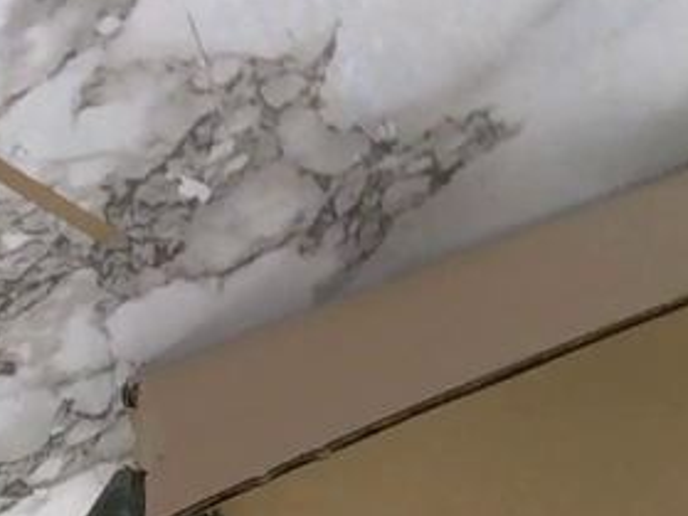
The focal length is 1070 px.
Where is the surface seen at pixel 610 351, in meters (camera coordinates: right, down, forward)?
(0.074, 0.027, 0.312)

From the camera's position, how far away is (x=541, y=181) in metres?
0.311

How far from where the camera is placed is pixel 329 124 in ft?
0.962

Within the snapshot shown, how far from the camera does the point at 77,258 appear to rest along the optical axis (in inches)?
10.91

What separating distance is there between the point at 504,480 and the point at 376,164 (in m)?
0.096

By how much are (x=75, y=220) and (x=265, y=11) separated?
0.243 feet

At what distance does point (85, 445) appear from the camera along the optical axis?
281 millimetres

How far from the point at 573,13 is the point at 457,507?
0.140 meters

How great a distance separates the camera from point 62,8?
0.273m

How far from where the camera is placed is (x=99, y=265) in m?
0.279

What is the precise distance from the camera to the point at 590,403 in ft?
1.024

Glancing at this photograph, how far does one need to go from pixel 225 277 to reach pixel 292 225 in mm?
23

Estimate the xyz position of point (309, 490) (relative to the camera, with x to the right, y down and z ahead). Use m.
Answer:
(-0.010, 0.064, 0.290)

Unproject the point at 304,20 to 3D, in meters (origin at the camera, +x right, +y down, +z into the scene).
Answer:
(-0.012, -0.062, 0.290)

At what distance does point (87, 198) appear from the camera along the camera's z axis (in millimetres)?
277

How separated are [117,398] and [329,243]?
0.235 feet

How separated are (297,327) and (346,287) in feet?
0.100

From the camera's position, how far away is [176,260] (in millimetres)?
284
